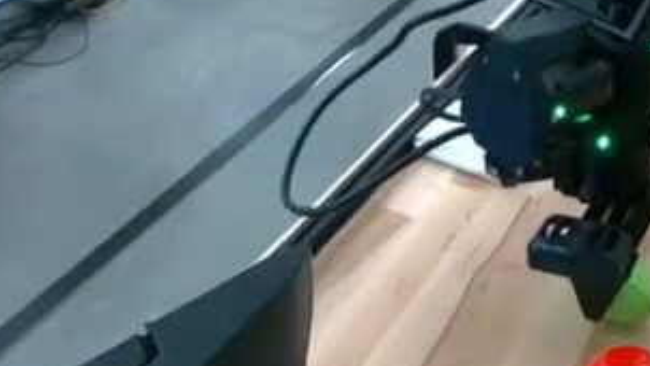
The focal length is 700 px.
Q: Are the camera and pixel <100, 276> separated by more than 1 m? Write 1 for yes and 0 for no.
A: 1
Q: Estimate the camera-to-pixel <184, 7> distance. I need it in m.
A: 2.84 m
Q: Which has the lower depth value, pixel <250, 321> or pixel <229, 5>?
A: Pixel <250, 321>
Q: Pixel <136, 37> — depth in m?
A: 2.74 m
